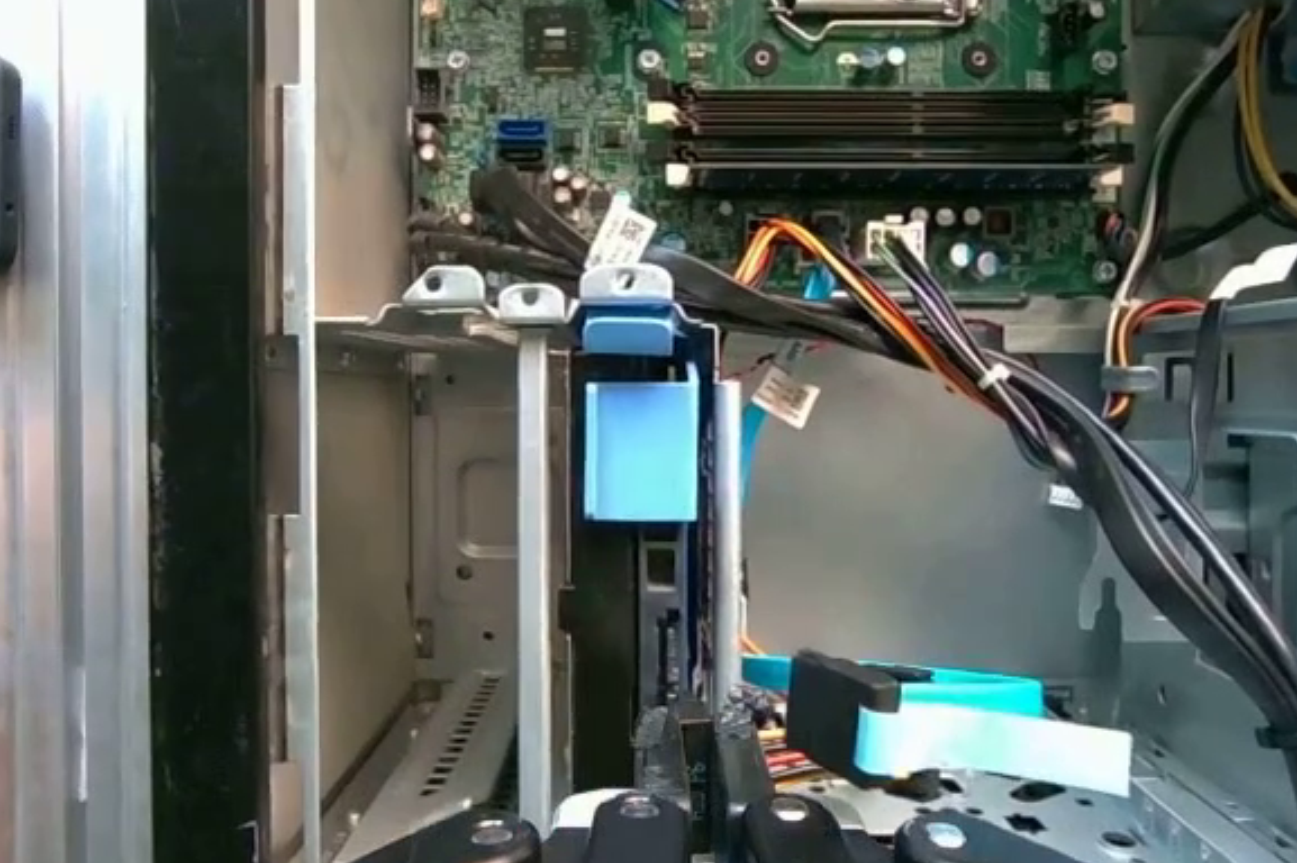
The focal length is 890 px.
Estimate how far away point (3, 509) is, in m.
0.326
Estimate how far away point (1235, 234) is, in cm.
31.3
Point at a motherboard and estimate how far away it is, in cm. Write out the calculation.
Location: (855, 41)
Endpoints: (416, 76), (1125, 76)
Size in pixels = 1125 - 416 = 709 px
Actual size ≈ 24.2 cm
Distance from the camera = focal length × actual size / size in pixels = 890 × 24.2 / 709 = 30.4 cm
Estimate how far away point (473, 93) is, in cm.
30.4
